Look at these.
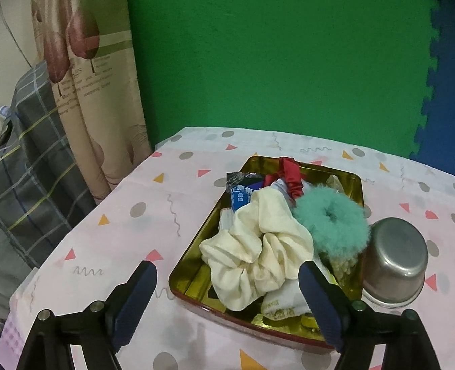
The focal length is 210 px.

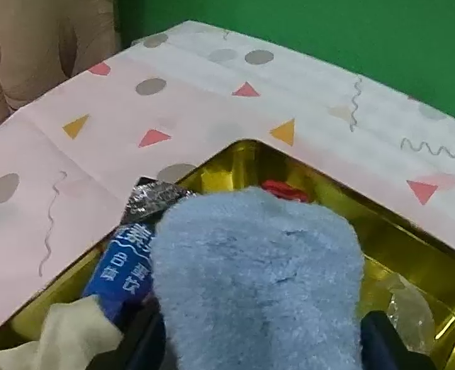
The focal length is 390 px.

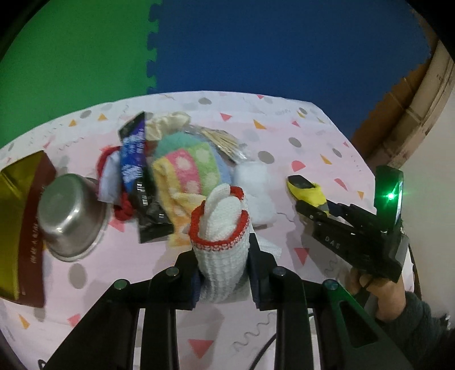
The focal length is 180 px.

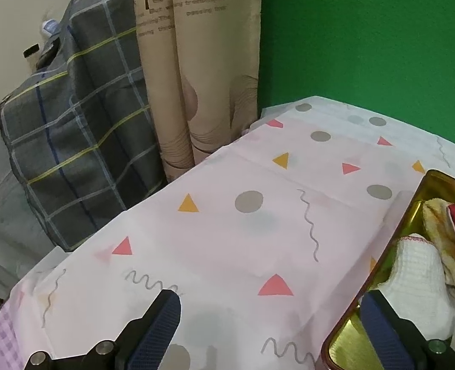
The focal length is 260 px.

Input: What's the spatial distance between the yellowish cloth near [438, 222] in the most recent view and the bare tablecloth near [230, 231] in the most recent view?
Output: 8.3 in.
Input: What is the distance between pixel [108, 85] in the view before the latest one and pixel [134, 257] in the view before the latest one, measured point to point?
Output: 15.5 in.
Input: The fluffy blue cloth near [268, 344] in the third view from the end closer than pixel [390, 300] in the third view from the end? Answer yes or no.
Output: Yes.
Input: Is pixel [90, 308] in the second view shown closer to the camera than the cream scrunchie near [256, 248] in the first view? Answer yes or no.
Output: Yes.
